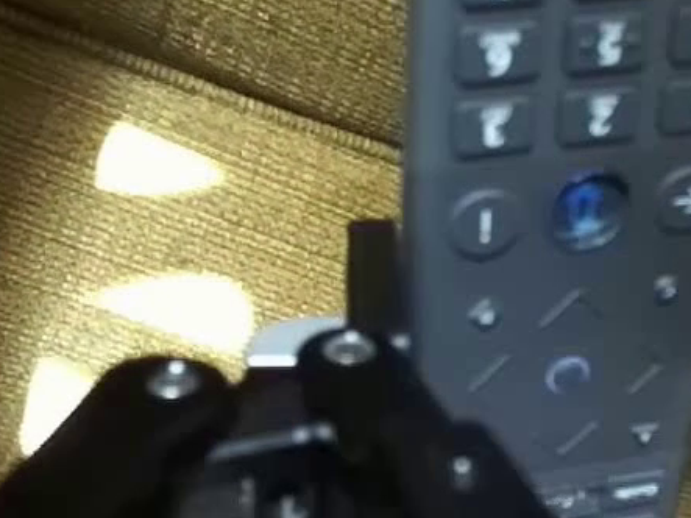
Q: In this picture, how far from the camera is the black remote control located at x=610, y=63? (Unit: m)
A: About 0.133 m
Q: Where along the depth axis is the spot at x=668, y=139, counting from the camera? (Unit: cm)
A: About 14.0 cm
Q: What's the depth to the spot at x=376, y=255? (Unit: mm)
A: About 151 mm
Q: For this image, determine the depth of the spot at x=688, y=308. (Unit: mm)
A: About 154 mm
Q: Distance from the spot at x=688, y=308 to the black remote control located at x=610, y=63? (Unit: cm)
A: About 3.9 cm
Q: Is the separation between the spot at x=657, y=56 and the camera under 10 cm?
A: No
